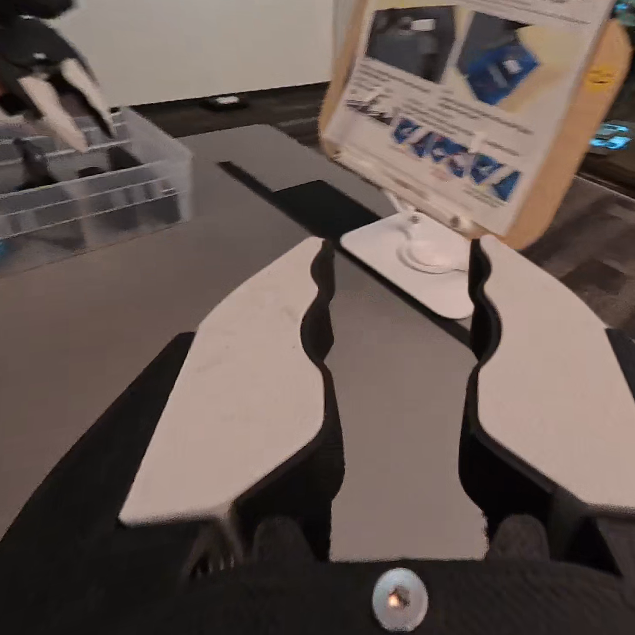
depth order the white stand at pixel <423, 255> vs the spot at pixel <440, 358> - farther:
the white stand at pixel <423, 255>
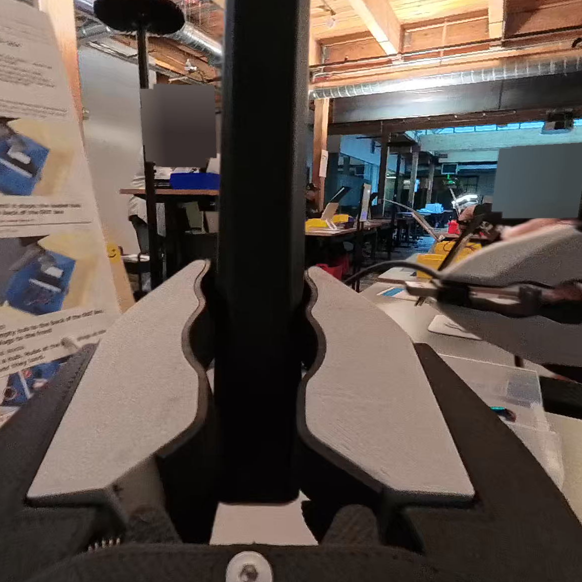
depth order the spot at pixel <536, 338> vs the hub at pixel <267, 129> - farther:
the spot at pixel <536, 338>
